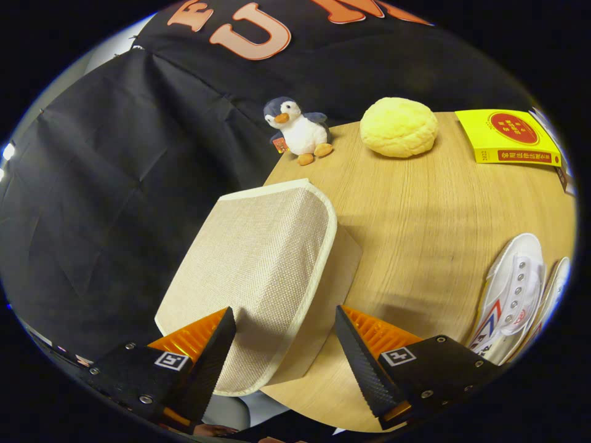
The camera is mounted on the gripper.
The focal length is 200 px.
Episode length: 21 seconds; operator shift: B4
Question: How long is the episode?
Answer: The episode is 21 seconds long.

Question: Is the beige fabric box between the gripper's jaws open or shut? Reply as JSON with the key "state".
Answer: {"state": "shut"}

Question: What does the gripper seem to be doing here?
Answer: Reaching for the beige fabric box

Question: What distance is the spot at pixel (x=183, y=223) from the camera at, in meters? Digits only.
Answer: 0.762

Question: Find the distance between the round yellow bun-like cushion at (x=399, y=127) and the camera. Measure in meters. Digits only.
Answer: 0.310

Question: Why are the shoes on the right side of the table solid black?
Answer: They're mostly white, not black.

